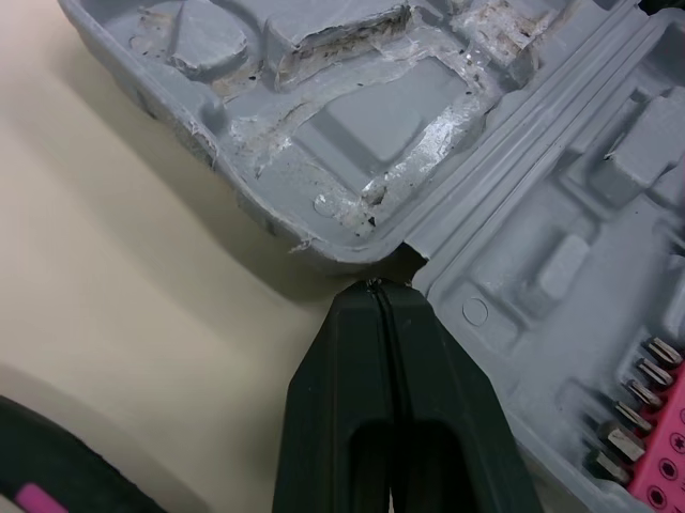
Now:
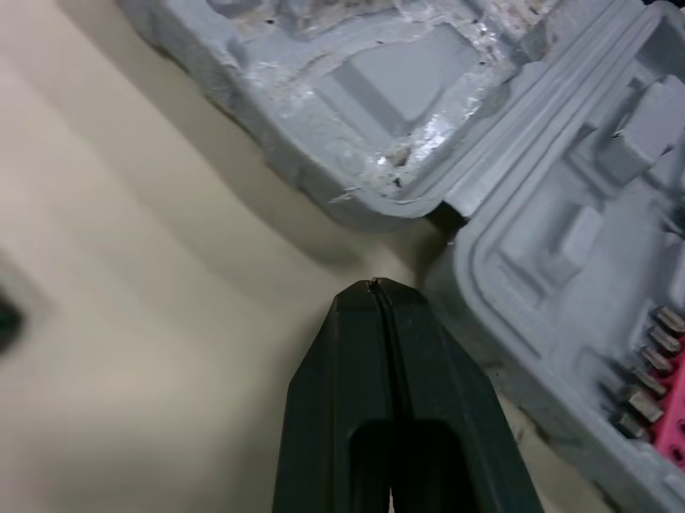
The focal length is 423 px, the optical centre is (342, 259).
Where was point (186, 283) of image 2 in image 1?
[170, 327]
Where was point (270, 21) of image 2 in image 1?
[252, 78]
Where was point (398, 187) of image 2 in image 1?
[372, 226]
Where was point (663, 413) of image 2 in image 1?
[644, 451]
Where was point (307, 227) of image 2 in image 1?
[284, 269]
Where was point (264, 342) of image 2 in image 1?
[239, 379]
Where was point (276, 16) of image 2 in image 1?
[258, 72]
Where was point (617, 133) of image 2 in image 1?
[608, 155]
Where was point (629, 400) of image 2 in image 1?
[608, 437]
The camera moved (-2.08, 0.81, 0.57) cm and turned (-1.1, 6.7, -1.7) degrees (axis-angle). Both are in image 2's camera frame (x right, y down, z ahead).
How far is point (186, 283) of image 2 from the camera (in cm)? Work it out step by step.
Match in image 1: (170, 327)
Lens distortion: small
With the camera's turn undone = (170, 327) rotated by (1.1, -6.7, 1.7) degrees = (108, 316)
Shift in x = 108 - 186 = -78 px
Pixels from centre = 108 - 342 = -234 px
Depth = (focal length * move right - pixels from centre * move ahead) / shift = (423 * (-2.08) - (-234) * 0.57) / (-78) = (-879.84 - (-133.38)) / (-78) = -746.46 / (-78) = 9.6 cm
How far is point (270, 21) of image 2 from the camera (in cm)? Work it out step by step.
Match in image 1: (252, 78)
Lens distortion: small
With the camera's turn undone = (252, 78) rotated by (1.1, -6.7, 1.7) degrees = (204, 59)
Shift in x = 204 - 270 = -66 px
Pixels from centre = 204 - 342 = -138 px
Depth = (focal length * move right - pixels from centre * move ahead) / shift = (423 * (-2.08) - (-138) * 0.57) / (-66) = (-879.84 - (-78.66)) / (-66) = -801.18 / (-66) = 12.1 cm
